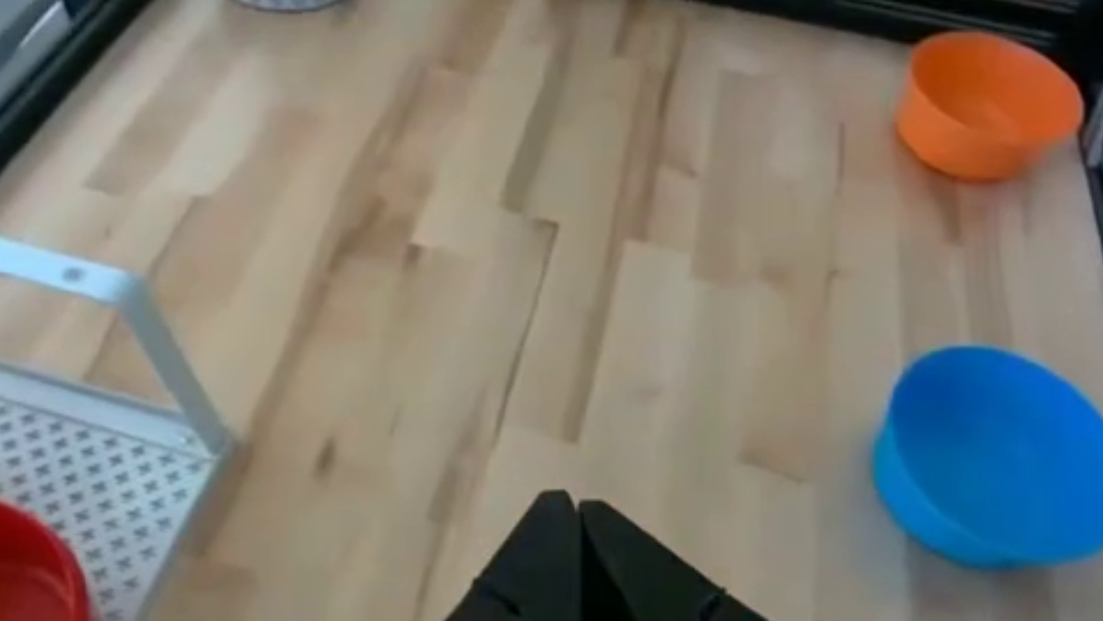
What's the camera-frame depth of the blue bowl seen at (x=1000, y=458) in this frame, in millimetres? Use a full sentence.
The distance from the camera to the blue bowl seen at (x=1000, y=458) is 410 mm.
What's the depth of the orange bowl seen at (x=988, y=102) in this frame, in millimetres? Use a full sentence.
The distance from the camera to the orange bowl seen at (x=988, y=102) is 561 mm.
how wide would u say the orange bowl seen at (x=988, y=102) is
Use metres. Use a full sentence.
The true width of the orange bowl seen at (x=988, y=102) is 0.118 m.
